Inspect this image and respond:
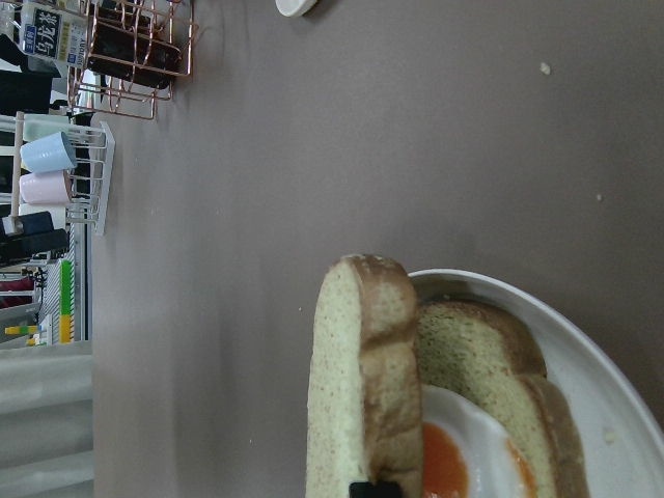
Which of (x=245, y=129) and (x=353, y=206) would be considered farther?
(x=245, y=129)

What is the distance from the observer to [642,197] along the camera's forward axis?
174mm

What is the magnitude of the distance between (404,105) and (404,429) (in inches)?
7.71

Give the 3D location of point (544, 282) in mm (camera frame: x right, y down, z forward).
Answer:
(90, 15, 206)

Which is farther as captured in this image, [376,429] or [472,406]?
[472,406]

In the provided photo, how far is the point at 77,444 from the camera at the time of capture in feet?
5.28

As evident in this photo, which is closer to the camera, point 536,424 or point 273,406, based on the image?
point 536,424

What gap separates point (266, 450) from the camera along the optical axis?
412 mm

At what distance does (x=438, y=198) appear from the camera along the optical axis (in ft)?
0.84

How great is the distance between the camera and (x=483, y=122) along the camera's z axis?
0.23 metres

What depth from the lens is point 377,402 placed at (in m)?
0.14

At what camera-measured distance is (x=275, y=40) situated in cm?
41.5

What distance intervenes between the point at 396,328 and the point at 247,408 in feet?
1.10

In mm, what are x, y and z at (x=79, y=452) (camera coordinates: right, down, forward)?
(-854, 691, 1609)

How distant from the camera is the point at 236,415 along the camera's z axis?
465 mm

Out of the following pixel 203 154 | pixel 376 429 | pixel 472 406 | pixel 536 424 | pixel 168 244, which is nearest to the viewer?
pixel 376 429

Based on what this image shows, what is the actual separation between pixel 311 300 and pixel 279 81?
0.624 feet

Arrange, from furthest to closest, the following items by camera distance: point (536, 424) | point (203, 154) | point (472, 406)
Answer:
point (203, 154) > point (472, 406) > point (536, 424)

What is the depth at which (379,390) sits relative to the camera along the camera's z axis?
5.57 inches

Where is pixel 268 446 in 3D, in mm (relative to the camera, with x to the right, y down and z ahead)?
(-55, 170, 409)

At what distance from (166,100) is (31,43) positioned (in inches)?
6.88

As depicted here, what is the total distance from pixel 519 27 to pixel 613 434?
0.17 meters

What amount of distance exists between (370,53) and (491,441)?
0.772 feet
